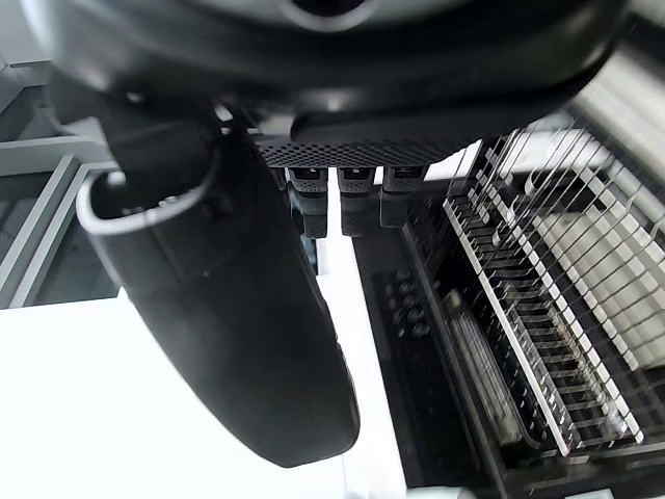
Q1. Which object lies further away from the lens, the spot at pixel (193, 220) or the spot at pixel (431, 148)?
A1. The spot at pixel (431, 148).

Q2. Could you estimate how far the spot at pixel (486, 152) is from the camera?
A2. 55.7 centimeters.

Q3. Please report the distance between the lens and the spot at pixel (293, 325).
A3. 6.8 centimeters.

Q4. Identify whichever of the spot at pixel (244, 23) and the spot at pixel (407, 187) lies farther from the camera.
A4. The spot at pixel (407, 187).

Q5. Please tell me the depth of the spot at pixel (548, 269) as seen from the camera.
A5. 52.7 centimeters.

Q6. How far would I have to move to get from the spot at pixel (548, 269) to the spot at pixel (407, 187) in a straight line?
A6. 51.0 centimeters.

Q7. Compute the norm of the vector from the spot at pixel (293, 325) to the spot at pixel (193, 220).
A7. 3.0 centimeters.

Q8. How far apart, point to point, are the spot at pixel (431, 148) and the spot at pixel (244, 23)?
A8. 4.7 centimeters.

